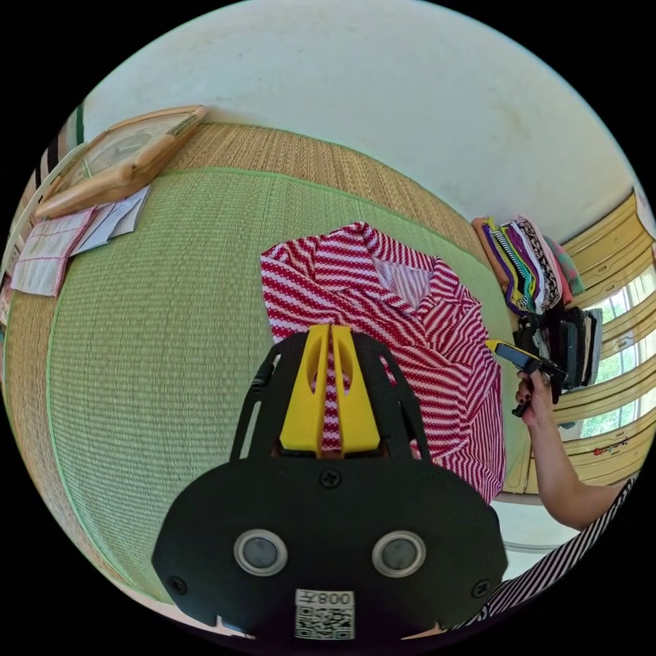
Operator: How far does the camera sit from pixel (428, 320)?
Robot: I'd say 34.4 cm.
Operator: Estimate the distance from the camera to pixel (401, 229).
Robot: About 40.6 cm.
Operator: distance from pixel (251, 187) to pixel (428, 320)?
Robot: Estimated: 41.4 cm.
Operator: Next: pixel (193, 436) or pixel (467, 430), which is closer to the camera?
Robot: Pixel (193, 436) is closer.
Operator: Camera distance of pixel (251, 187)?
Robot: It's about 27.0 cm away.
Operator: Find the depth of pixel (430, 176).
Robot: Estimated at 54.9 cm.
Operator: Compute the norm of the vector from pixel (193, 436) to pixel (401, 229).
Robot: About 54.1 cm.
Operator: What's the range from the camera to pixel (373, 321)?
Robot: Somewhere near 27.8 cm.
